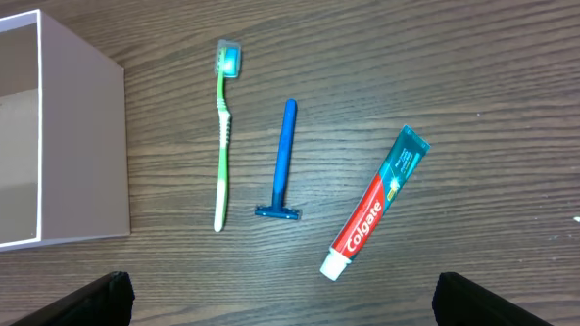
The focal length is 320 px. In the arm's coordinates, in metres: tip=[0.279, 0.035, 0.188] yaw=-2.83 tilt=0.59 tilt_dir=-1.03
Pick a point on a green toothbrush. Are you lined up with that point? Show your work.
Green toothbrush: at (227, 54)
Where the gripper would land: (312, 244)
Gap right in the image ≈ -0.083 m
Gap up in the image ≈ 0.188 m
Image right, in the arm's axes = (cos(yaw), sin(yaw)) = (cos(-2.83), sin(-2.83)) = (-0.952, -0.307)
Image up, in the arm's axes = (-sin(yaw), cos(yaw)) = (0.307, -0.952)
Move = gap right × image right + gap up × image up = -0.083 × (-0.952, -0.307) + 0.188 × (0.307, -0.952) = (0.137, -0.153) m
Goal = tip + move = (0.279, 0.035) + (0.137, -0.153) = (0.416, -0.118) m
Length of the move = √(0.137² + (-0.153)²) = 0.205 m
Lined up (within 0.02 m)? 0.205 ≥ 0.02, so no
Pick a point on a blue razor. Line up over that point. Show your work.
Blue razor: at (273, 210)
Where the gripper would land: (312, 244)
Gap right in the image ≈ -0.035 m
Gap up in the image ≈ 0.030 m
Image right, in the arm's axes = (cos(yaw), sin(yaw)) = (cos(-2.83), sin(-2.83)) = (-0.952, -0.307)
Image up, in the arm's axes = (-sin(yaw), cos(yaw)) = (0.307, -0.952)
Move = gap right × image right + gap up × image up = -0.035 × (-0.952, -0.307) + 0.030 × (0.307, -0.952) = (0.043, -0.018) m
Goal = tip + move = (0.279, 0.035) + (0.043, -0.018) = (0.322, 0.017) m
Length of the move = √(0.043² + (-0.018)²) = 0.047 m
Lined up to begin with (within 0.02 m)? 0.047 ≥ 0.02, so no
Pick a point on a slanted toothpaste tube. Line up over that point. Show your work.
Slanted toothpaste tube: at (410, 147)
Where the gripper would land: (312, 244)
Gap right in the image ≈ 0.086 m
Gap up in the image ≈ 0.085 m
Image right, in the arm's axes = (cos(yaw), sin(yaw)) = (cos(-2.83), sin(-2.83)) = (-0.952, -0.307)
Image up, in the arm's axes = (-sin(yaw), cos(yaw)) = (0.307, -0.952)
Move = gap right × image right + gap up × image up = 0.086 × (-0.952, -0.307) + 0.085 × (0.307, -0.952) = (-0.056, -0.107) m
Goal = tip + move = (0.279, 0.035) + (-0.056, -0.107) = (0.223, -0.072) m
Length of the move = √((-0.056)² + (-0.107)²) = 0.121 m
Lined up to begin with (within 0.02 m)? 0.121 ≥ 0.02, so no
